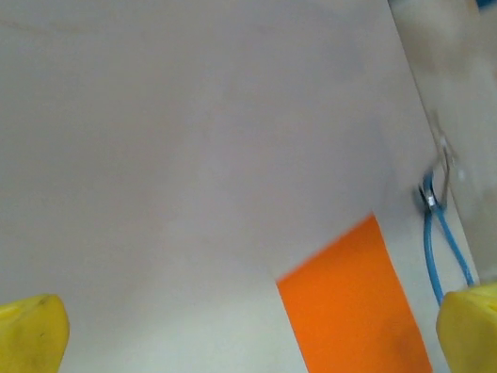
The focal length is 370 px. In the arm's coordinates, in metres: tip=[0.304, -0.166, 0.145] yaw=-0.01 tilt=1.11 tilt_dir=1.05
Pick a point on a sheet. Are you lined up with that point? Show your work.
Sheet: at (358, 326)
Where the gripper would land if it went straight down: (63, 332)
Error right in the image ≈ 0.269 m
Error up in the image ≈ 0.012 m
Image right, in the arm's axes = (cos(yaw), sin(yaw)) = (cos(-0.01), sin(-0.01)) = (1.000, -0.010)
Image up, in the arm's axes = (-sin(yaw), cos(yaw)) = (0.010, 1.000)
Move = error right * image right + error up * image up = 0.269 * (1.000, -0.010) + 0.012 * (0.010, 1.000) = (0.269, 0.009) m
New position = tip + move = (0.304, -0.166) + (0.269, 0.009) = (0.573, -0.157) m
Length of the move = sqrt(0.269^2 + 0.009^2) = 0.269 m
Lined up (within 0.02 m)? 0.269 >= 0.02, so no
